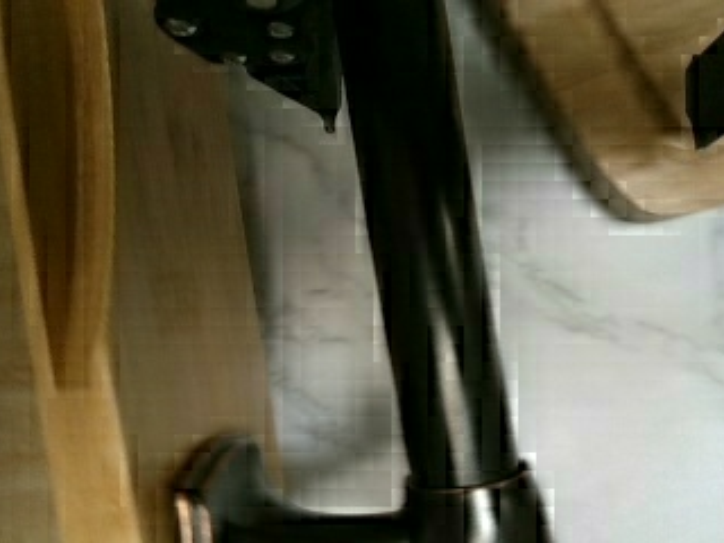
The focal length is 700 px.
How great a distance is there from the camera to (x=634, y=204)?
0.658 feet

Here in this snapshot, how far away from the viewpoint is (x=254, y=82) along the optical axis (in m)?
0.227

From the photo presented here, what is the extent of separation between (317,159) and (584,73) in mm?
85

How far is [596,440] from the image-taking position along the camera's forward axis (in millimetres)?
216

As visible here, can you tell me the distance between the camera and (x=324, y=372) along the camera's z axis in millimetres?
224

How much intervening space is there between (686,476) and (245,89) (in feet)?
0.604

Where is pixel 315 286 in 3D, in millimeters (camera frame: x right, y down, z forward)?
(-15, 5, 224)

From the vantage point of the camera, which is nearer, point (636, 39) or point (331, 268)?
point (636, 39)

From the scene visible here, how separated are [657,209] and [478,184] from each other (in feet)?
0.174

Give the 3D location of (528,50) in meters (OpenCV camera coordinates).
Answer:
(0.048, -0.064, 0.202)

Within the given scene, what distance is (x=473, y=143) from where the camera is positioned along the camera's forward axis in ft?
0.721

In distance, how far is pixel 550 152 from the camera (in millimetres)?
217

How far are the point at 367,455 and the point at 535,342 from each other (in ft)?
0.209

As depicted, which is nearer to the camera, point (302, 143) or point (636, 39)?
point (636, 39)

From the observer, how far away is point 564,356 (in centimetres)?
21.7

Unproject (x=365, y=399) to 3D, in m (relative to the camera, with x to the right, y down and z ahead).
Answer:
(0.001, 0.041, 0.223)

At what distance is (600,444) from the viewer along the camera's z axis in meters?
0.216

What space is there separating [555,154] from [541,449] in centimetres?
9.2

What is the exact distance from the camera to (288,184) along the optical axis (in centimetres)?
22.5

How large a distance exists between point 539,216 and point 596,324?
0.038 meters

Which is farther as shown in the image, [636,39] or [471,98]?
[471,98]
